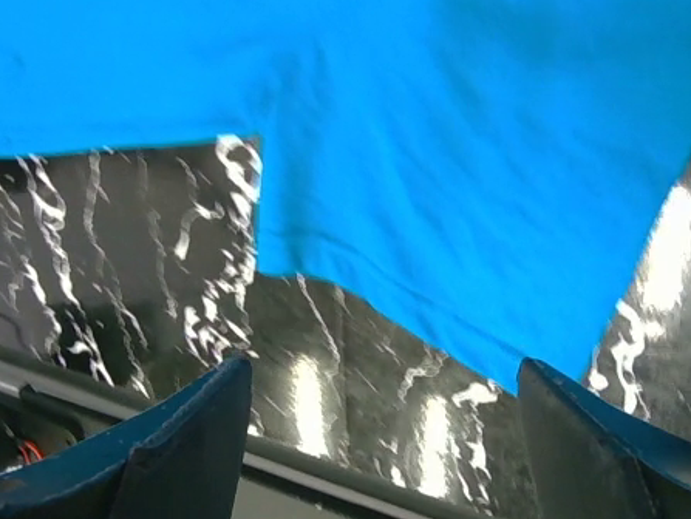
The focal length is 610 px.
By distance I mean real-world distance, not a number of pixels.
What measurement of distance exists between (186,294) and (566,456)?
0.944 feet

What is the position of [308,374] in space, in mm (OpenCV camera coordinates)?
(-20, 64, 338)

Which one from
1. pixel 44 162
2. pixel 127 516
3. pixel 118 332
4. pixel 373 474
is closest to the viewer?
pixel 127 516

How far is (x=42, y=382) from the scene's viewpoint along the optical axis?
491mm

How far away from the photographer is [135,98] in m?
0.312

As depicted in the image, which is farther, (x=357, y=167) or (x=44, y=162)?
(x=44, y=162)

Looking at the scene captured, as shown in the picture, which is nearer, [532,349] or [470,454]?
[532,349]

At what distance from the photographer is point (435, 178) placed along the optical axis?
9.84 inches

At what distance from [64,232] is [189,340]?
0.106m

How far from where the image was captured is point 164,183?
0.331 m

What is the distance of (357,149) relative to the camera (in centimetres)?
26.0

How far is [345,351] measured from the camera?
31.7cm

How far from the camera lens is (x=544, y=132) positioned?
22.1 centimetres

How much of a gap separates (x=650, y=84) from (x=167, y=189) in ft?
0.785

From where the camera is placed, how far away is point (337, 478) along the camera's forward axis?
364 millimetres

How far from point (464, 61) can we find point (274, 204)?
102mm

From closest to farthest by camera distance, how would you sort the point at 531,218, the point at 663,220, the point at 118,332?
the point at 663,220
the point at 531,218
the point at 118,332

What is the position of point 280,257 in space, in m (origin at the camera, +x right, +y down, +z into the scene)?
(-0.030, -0.001, 0.284)

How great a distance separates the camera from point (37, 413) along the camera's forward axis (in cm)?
50.0

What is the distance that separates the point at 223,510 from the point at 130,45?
24.6 cm

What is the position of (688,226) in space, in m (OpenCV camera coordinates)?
(0.124, -0.012, 0.210)

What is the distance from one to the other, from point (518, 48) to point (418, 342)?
0.141 meters
